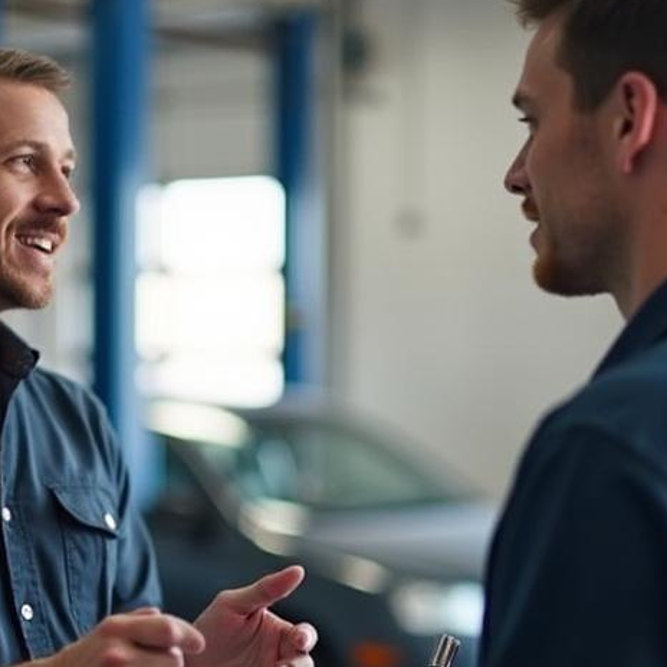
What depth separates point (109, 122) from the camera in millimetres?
7992

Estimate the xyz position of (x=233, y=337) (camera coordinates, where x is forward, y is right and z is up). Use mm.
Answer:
(12628, -674, -25)

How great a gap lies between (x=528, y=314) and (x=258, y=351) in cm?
265

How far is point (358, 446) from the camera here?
8209mm

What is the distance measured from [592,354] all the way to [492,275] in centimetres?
83

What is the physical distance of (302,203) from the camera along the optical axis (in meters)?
11.1

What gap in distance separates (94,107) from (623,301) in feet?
22.1

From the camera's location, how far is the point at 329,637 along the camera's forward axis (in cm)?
670

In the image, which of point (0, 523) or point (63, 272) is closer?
point (0, 523)

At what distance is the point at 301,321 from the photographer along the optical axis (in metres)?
10.8

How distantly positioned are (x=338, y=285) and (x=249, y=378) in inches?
62.3

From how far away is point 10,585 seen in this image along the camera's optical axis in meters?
2.18

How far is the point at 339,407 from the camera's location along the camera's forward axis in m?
8.56

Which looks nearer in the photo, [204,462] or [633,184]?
[633,184]

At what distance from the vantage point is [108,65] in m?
8.03

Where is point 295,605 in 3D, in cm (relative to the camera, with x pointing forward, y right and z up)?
(689, -14, -101)

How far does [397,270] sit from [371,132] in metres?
0.83

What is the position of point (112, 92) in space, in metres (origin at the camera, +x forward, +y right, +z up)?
(8.04, -0.94, 1.02)

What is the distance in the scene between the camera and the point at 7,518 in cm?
221

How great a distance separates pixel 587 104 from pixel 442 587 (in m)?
5.40

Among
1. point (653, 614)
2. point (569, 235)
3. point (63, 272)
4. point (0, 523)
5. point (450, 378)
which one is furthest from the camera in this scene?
point (63, 272)

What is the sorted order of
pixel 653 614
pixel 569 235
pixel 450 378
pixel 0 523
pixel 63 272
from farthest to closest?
1. pixel 63 272
2. pixel 450 378
3. pixel 0 523
4. pixel 569 235
5. pixel 653 614

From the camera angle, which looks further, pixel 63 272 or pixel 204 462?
pixel 63 272
